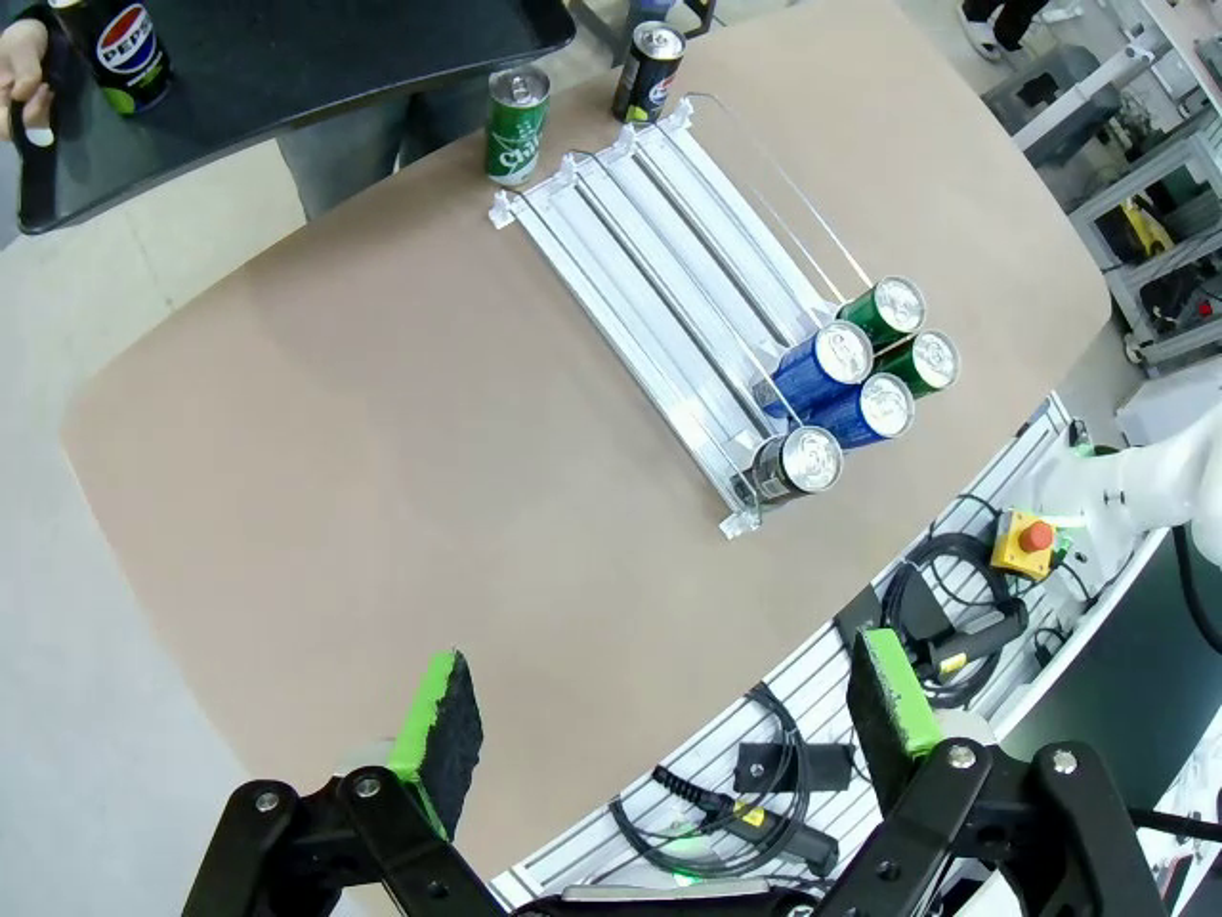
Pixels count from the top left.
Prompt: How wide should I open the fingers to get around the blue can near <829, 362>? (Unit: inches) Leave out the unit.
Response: 2

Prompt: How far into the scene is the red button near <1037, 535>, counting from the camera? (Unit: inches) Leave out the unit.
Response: 30

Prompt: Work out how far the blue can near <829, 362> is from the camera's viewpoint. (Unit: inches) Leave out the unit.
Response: 20

